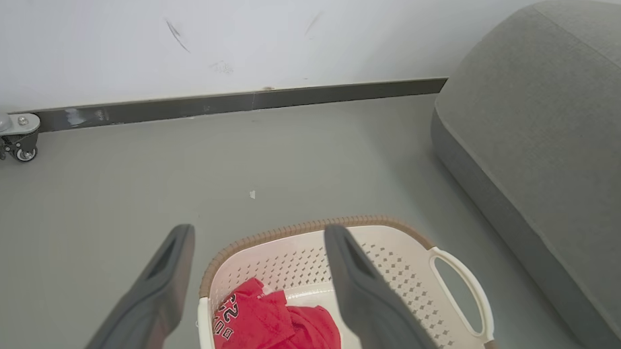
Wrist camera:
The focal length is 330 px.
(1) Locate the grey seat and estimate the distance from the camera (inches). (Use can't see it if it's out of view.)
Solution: (576, 157), 18.7 in
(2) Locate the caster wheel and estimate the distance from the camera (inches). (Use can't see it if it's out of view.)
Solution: (19, 147), 19.1 in
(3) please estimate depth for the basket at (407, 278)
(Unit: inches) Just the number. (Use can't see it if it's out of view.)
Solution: 17.3
